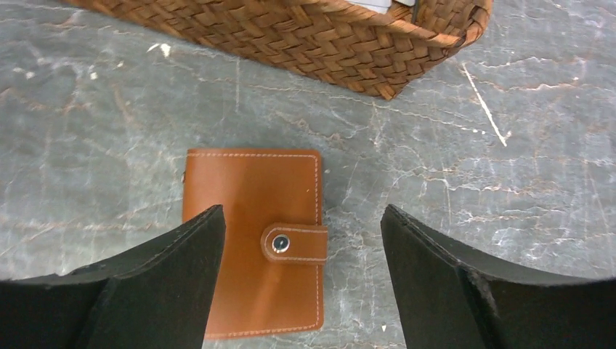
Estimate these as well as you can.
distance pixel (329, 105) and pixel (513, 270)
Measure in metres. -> 0.150 metres
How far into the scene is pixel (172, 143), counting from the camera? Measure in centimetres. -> 18.4 centimetres
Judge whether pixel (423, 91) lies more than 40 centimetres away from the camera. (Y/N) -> N
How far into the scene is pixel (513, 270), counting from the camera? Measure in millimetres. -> 75 millimetres
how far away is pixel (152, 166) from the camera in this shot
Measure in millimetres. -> 181 millimetres
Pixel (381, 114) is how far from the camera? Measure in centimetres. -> 21.1 centimetres
